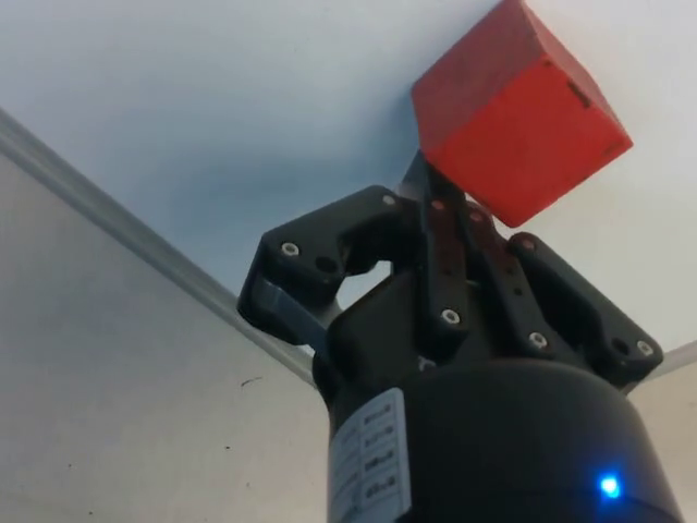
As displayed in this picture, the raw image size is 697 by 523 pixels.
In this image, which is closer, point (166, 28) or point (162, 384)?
point (166, 28)

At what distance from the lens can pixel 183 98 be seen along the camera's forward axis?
0.868 feet

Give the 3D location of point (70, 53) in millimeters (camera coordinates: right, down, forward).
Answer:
(-105, -82, 250)

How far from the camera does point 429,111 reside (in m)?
0.243

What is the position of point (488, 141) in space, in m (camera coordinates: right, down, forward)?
(0.044, -0.042, 0.213)

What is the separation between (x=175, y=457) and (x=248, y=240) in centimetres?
22.3

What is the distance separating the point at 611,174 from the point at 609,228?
0.033m

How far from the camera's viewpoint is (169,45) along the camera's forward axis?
9.79 inches

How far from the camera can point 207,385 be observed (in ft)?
1.355

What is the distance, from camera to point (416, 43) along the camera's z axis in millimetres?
251

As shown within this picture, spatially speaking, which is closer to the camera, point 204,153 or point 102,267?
point 204,153

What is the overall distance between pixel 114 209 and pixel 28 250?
0.197 ft

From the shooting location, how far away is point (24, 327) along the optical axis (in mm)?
369

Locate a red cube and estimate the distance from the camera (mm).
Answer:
(514, 112), 207 mm

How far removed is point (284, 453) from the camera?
47.3cm

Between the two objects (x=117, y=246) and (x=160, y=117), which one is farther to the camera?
(x=117, y=246)

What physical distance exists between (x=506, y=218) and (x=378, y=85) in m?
0.077

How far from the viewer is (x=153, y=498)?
511 millimetres
